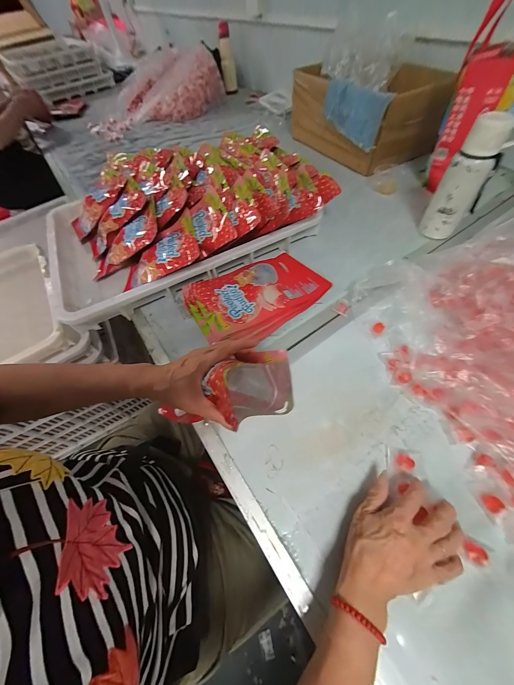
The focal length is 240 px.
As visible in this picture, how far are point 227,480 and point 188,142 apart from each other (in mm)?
1324

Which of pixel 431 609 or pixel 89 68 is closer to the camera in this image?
pixel 431 609

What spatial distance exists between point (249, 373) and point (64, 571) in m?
0.26

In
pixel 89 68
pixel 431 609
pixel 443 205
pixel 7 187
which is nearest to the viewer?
pixel 431 609

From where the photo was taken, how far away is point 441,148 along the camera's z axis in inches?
25.65

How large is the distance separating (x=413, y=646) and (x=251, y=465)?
9.64 inches

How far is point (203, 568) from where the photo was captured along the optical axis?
1.025ft

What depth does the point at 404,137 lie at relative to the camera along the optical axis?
742 mm

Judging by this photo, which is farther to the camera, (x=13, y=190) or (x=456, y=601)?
(x=13, y=190)

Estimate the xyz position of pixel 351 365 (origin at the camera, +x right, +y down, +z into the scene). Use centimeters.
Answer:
(17.0, 4.2, 43.6)

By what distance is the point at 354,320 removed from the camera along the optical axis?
48.5 cm

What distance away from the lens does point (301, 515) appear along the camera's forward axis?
0.33 meters

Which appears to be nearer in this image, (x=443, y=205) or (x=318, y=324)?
(x=318, y=324)

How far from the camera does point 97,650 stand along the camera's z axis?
0.16 meters

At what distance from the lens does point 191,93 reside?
1058 mm

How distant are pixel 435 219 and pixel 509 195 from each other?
13.46 inches

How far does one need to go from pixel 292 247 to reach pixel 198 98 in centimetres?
100.9

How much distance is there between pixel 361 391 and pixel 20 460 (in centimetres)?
43.2

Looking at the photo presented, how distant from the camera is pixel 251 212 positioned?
491mm

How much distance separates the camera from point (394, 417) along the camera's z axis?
387mm

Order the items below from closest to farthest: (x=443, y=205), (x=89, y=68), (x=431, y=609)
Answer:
(x=431, y=609), (x=443, y=205), (x=89, y=68)

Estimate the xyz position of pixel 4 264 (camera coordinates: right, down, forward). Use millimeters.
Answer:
(-837, -257, 805)

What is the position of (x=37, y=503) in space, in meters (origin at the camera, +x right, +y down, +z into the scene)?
(-0.174, 0.127, 0.193)
